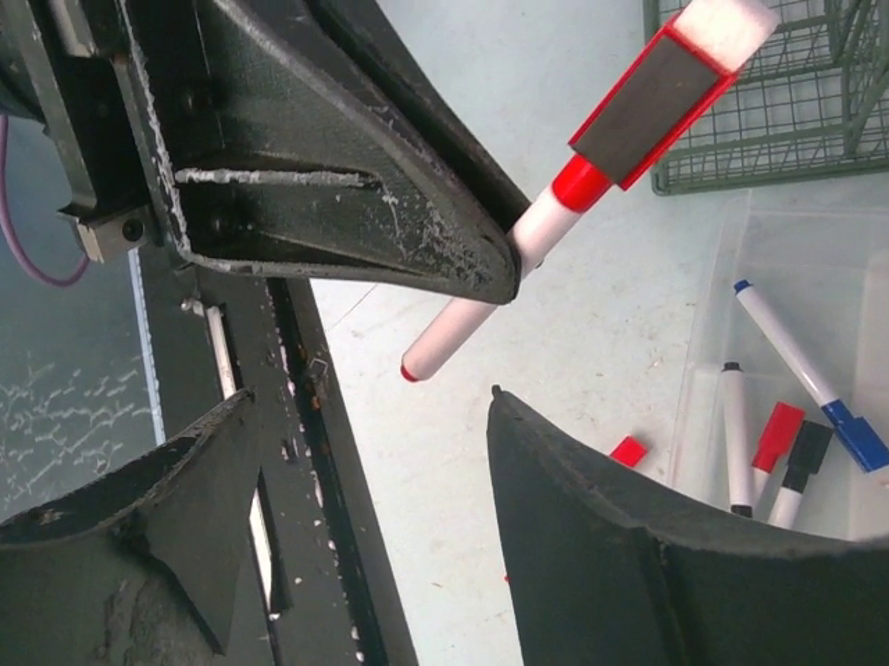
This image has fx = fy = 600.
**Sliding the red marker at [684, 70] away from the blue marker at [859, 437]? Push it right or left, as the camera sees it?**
Left.

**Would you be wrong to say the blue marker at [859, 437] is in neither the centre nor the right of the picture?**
Yes.

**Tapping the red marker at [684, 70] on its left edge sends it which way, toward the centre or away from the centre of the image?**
Away from the centre.

